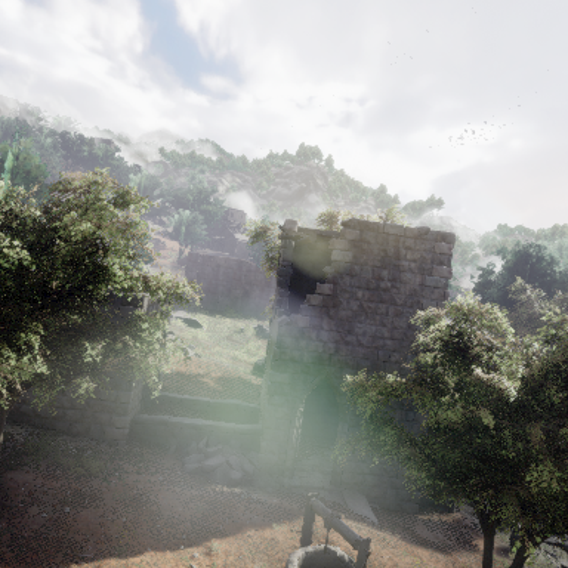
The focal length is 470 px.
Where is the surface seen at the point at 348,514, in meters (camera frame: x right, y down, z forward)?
(2.00, 7.11, 14.51)

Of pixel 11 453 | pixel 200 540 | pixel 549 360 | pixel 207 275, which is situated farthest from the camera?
pixel 207 275

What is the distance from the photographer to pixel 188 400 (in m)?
20.9

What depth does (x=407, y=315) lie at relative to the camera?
1709 cm

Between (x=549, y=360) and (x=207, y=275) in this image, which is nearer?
(x=549, y=360)

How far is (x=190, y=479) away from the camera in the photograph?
1533 centimetres

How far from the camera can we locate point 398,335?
17.1 m

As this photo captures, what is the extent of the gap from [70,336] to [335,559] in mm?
8484

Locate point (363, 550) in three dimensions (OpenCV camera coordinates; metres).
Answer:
(1.68, 5.64, 9.91)

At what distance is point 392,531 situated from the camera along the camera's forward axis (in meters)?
14.7

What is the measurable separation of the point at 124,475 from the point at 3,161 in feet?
77.5

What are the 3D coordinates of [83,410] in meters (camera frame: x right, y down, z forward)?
(-6.83, 4.36, 16.49)

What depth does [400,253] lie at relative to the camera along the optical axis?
17.0 meters

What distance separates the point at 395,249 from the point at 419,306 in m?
2.28

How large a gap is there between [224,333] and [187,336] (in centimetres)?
691

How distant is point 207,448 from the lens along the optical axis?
16904 millimetres

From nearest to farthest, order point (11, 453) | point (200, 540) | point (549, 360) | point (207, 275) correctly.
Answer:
point (549, 360)
point (200, 540)
point (11, 453)
point (207, 275)

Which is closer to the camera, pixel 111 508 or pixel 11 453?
pixel 111 508

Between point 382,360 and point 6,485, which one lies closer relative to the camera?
point 6,485

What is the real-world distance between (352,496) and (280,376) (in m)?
4.90

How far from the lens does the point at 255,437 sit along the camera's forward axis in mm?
17983

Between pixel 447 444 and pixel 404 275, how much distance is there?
8240mm

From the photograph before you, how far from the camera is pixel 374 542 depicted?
13129 mm
